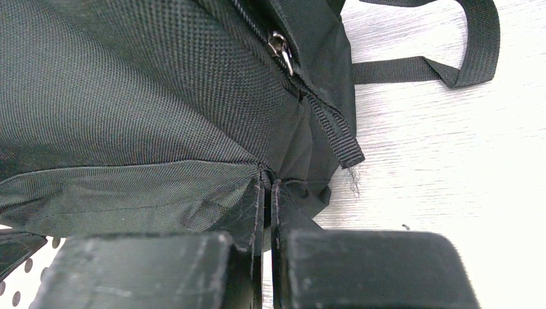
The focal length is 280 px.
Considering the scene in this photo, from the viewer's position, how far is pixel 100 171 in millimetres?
150

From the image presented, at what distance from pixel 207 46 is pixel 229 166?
0.193 ft

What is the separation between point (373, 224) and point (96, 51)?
23.7 cm

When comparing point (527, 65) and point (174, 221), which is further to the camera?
point (527, 65)

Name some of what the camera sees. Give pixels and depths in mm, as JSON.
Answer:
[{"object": "webbing strap", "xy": [419, 67], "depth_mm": 266}]

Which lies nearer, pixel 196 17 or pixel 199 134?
pixel 196 17

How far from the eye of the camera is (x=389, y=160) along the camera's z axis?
0.257 meters

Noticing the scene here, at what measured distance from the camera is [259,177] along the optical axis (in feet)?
0.436

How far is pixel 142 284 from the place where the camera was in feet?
0.101

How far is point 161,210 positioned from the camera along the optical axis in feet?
0.577

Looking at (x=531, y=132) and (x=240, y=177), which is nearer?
(x=240, y=177)

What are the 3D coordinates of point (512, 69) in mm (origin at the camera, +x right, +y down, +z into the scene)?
(202, -73, 234)

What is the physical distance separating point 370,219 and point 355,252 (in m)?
0.236

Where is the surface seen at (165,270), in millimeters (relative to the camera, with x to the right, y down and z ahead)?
(-13, 13, 32)

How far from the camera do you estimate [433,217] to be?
0.232m

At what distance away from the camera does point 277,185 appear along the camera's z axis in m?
0.134

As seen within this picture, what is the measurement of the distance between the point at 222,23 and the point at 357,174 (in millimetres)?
209

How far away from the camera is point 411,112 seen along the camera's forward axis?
0.260 metres
